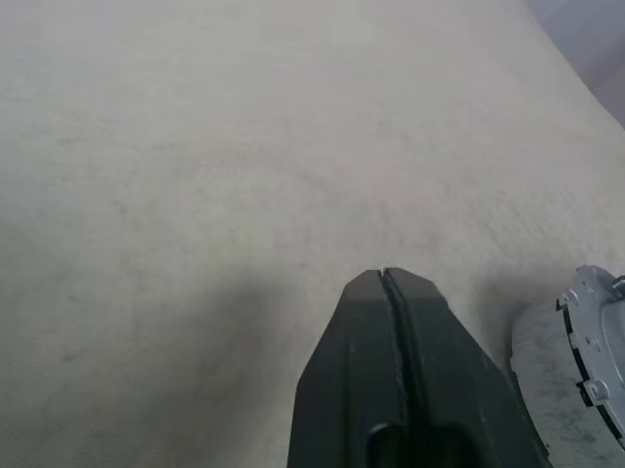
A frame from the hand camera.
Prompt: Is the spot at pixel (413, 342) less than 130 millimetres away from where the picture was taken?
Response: yes

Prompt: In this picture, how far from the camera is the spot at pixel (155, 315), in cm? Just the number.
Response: 12.2

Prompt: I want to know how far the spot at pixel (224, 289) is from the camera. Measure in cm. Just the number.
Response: 13.6

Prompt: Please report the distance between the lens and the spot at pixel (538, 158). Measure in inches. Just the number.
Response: 12.6

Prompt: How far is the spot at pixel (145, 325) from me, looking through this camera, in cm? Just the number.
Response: 12.0

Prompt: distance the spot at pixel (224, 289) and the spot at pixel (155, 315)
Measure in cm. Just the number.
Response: 2.2

